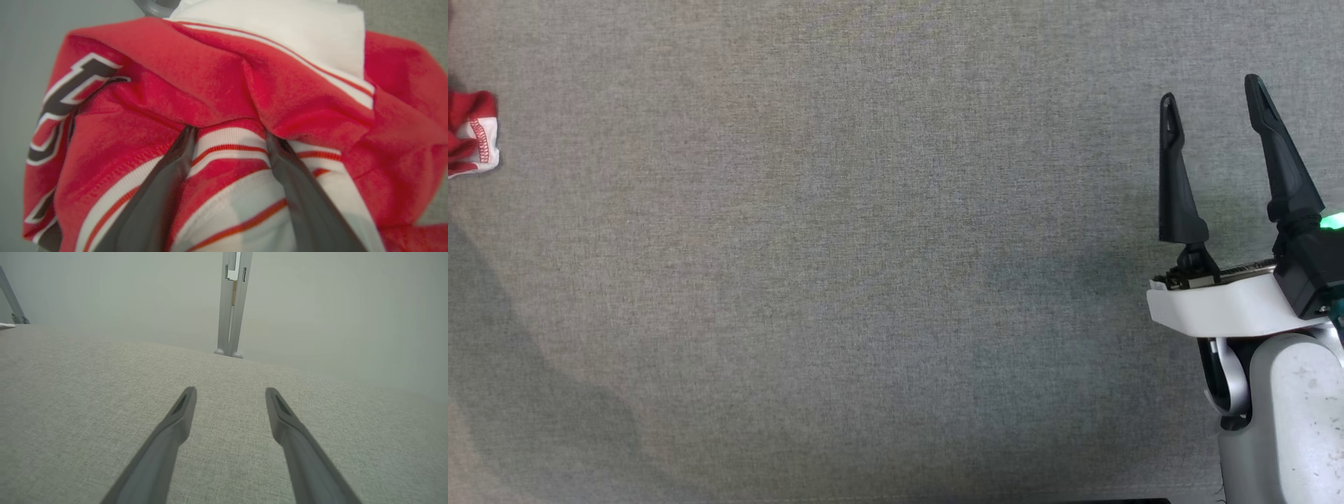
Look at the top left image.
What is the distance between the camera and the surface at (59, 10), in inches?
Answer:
about 14 in
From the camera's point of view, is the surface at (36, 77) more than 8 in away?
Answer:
yes
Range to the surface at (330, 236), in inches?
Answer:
about 2 in
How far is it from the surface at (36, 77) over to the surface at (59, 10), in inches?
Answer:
about 6 in
